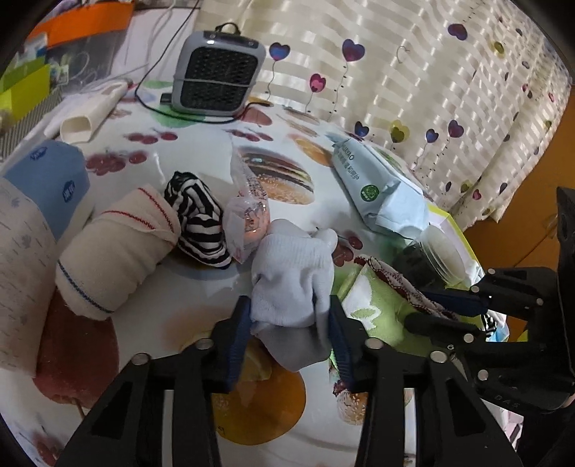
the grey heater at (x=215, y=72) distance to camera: 22 cm
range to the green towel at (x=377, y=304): 14 cm
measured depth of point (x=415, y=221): 23 cm
